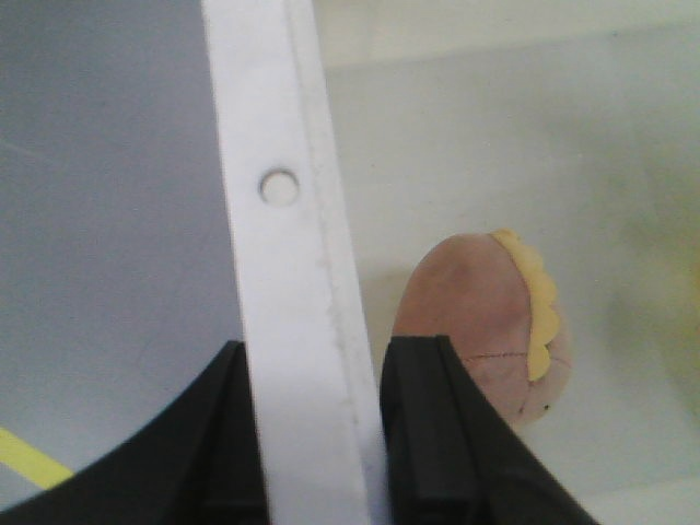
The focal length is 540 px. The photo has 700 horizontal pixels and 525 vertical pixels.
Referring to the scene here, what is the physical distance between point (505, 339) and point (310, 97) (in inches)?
6.26

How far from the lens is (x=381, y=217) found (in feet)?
1.00

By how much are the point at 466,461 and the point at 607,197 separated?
0.29m

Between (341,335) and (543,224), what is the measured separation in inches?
10.11

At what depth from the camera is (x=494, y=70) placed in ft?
1.07

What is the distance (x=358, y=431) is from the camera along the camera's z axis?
0.08 meters

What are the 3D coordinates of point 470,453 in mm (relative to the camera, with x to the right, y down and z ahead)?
(18, 30, 75)

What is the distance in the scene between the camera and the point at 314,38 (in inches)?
3.77

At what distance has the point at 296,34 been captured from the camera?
89 millimetres

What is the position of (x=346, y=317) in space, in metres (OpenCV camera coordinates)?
(0.001, 0.012, 0.083)

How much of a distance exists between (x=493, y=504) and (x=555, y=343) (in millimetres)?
173

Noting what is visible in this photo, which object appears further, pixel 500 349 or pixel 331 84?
pixel 331 84

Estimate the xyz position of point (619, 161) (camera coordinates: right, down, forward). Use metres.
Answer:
(0.167, -0.046, 0.323)

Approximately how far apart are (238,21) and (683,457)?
1.029ft

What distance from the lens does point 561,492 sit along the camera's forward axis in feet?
0.23

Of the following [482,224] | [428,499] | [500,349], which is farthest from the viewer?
[482,224]

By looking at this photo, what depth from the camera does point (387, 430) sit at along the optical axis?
0.09m

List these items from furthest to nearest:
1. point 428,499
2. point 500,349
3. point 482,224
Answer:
point 482,224 > point 500,349 > point 428,499

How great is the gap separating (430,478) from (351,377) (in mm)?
18

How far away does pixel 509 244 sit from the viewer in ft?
0.75

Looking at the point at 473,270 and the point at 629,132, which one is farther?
the point at 629,132

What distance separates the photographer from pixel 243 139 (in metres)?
0.08

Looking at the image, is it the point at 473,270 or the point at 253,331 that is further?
the point at 473,270
